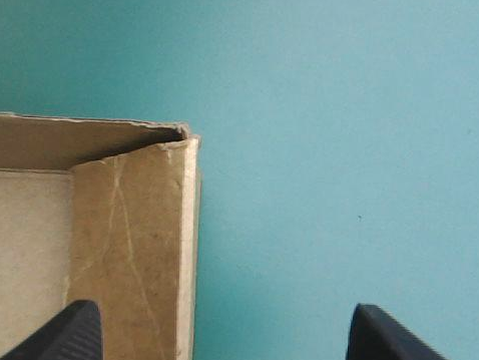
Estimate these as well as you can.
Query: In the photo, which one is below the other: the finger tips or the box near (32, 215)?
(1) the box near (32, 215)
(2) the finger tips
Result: (2)
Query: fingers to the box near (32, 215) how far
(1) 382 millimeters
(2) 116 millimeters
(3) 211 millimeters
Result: (3)
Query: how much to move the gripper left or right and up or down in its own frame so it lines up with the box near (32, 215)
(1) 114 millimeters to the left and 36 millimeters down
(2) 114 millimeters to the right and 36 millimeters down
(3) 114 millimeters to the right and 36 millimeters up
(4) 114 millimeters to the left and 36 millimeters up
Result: (1)
